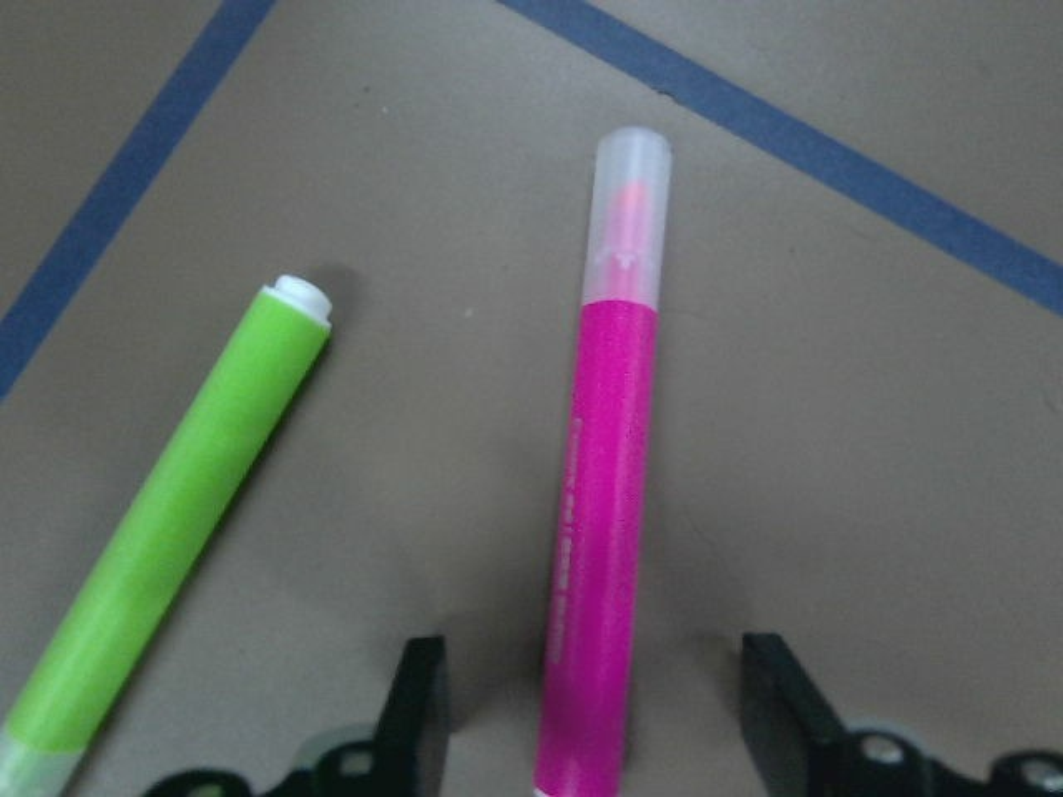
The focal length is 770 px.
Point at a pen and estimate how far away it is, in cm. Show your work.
Location: (595, 552)
Edge pixels: (564, 460), (645, 466)
Size in the image = √((645 − 564)² + (466 − 460)²) = 81 px
Real size ≈ 1.6 cm
Distance = focal length × real size / size in the image = 770 × 1.6 / 81 = 15.2 cm
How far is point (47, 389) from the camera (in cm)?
16.0
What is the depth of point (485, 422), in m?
0.160
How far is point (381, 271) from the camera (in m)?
0.164
